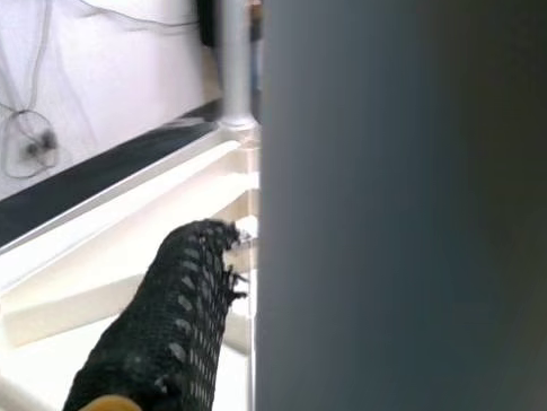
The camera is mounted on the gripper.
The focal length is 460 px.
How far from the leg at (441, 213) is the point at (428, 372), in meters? Roughly 0.021 m in a straight line.
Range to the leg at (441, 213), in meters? 0.045 m.
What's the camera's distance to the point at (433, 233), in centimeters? It's 4.6 cm away.
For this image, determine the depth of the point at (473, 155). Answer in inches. Around 1.6 in.
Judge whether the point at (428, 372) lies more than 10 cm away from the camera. No.
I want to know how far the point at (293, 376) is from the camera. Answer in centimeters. 5.9 cm or so.
